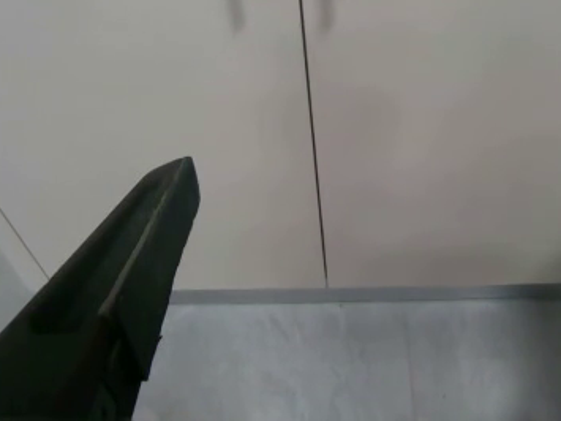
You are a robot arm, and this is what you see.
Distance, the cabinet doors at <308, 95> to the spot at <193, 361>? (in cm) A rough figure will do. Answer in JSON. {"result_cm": 47}
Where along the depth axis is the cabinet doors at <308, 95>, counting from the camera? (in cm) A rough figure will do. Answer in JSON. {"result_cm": 52}
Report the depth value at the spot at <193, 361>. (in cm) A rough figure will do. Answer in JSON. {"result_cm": 81}
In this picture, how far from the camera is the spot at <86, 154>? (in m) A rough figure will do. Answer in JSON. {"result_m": 0.60}
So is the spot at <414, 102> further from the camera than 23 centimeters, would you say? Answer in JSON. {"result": true}
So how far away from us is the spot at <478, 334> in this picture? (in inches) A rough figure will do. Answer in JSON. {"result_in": 30}
